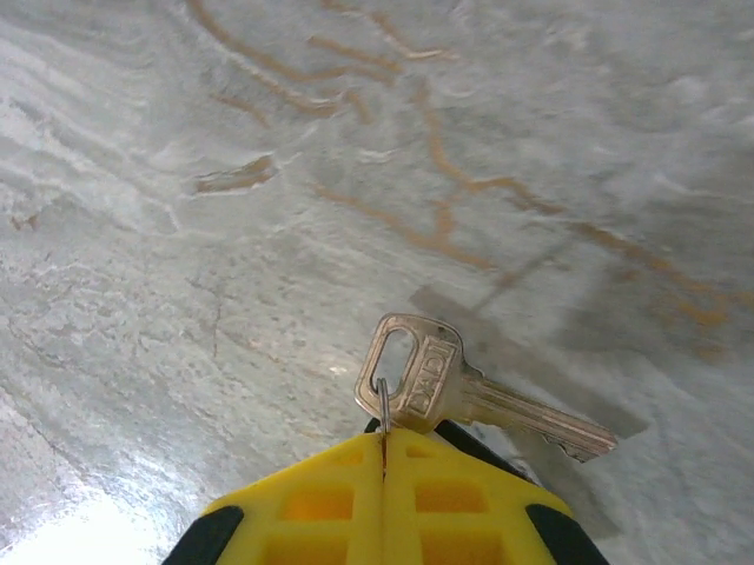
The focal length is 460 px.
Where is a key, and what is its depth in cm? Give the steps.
Pixel: (441, 387)
Opposite edges: (368, 354), (615, 445)
Apparent size = sqrt((615 - 368)^2 + (445 - 354)^2) = 263 px
True size: about 5.3 cm
Distance from the camera = focal length * true size / apparent size = 460 * 5.3 / 263 = 9.3 cm
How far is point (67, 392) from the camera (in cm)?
14.8
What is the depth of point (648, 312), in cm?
8.5
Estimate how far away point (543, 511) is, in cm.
6.2
